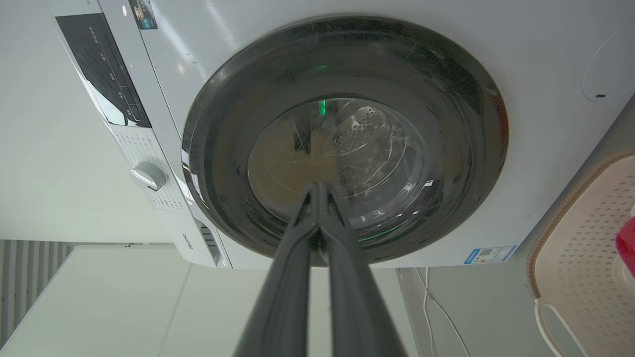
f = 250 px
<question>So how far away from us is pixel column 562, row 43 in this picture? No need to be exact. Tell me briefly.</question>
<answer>323 millimetres.</answer>
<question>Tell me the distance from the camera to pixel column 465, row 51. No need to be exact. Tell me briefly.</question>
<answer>276 millimetres.</answer>
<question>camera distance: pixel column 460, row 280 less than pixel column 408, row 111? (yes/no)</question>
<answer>no</answer>
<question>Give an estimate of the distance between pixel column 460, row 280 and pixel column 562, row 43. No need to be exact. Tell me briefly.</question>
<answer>Approximately 836 millimetres.</answer>
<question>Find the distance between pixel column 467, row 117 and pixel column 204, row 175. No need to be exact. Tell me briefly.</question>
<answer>Roughly 409 millimetres.</answer>
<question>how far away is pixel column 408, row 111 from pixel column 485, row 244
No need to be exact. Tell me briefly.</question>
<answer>approx 481 millimetres</answer>
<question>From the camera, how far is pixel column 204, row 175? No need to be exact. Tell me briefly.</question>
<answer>Around 397 millimetres.</answer>
